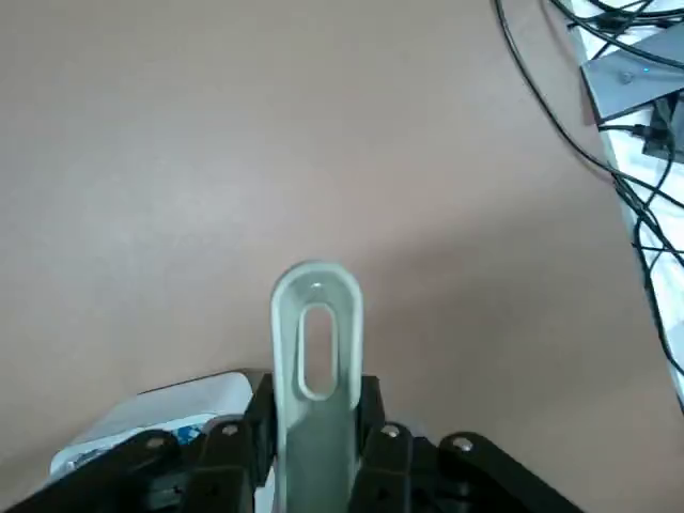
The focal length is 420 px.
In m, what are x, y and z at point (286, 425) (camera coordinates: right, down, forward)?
(-0.019, 0.054, 0.137)

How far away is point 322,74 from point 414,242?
7.95 inches

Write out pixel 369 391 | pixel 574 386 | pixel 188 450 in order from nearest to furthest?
1. pixel 188 450
2. pixel 369 391
3. pixel 574 386

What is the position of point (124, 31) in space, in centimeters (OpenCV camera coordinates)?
(-22.2, -23.3, 41.5)

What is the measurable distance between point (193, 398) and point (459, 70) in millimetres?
426

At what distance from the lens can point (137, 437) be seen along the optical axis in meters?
0.103

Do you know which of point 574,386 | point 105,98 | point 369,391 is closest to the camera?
point 369,391

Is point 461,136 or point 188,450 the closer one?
point 188,450

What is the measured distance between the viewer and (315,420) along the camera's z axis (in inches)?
5.60

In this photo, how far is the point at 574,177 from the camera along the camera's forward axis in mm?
458

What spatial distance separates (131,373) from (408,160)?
0.377 meters

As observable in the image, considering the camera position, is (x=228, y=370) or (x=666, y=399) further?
(x=666, y=399)

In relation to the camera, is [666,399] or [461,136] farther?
[666,399]

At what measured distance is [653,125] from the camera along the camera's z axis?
0.449 m

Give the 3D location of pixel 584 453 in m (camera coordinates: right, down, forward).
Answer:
(0.287, 0.229, 0.491)

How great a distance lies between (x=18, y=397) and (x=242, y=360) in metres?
0.240

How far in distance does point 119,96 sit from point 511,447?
1.900 ft

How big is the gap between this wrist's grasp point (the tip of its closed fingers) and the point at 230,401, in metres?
0.244

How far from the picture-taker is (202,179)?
0.433 meters

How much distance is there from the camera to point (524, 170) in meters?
0.455

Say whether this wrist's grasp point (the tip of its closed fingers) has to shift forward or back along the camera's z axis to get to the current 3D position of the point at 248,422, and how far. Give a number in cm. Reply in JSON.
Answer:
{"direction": "back", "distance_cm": 4.1}

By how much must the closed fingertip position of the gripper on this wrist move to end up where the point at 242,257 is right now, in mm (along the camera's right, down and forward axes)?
(-100, -56, 287)

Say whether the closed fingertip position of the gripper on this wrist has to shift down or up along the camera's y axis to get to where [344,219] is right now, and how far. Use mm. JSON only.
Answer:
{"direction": "up", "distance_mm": 97}

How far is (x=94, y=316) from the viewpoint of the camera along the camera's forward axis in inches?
17.27

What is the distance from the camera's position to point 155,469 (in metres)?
0.098

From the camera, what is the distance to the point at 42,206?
42.5 centimetres

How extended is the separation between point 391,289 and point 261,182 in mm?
181
